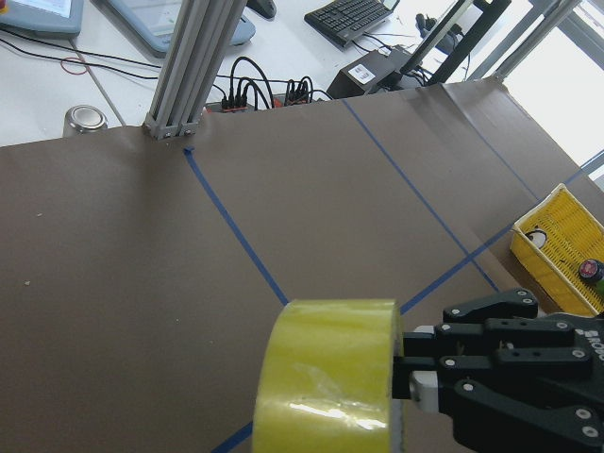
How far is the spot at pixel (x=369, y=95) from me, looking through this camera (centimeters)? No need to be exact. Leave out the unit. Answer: 95
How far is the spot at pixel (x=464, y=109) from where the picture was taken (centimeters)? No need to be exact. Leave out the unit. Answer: 115
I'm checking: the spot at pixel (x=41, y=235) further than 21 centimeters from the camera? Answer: yep
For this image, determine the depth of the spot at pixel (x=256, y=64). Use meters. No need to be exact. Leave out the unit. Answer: 0.94
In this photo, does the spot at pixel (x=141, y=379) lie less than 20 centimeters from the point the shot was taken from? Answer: nope
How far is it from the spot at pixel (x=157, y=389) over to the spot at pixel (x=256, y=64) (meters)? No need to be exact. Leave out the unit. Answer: 0.73
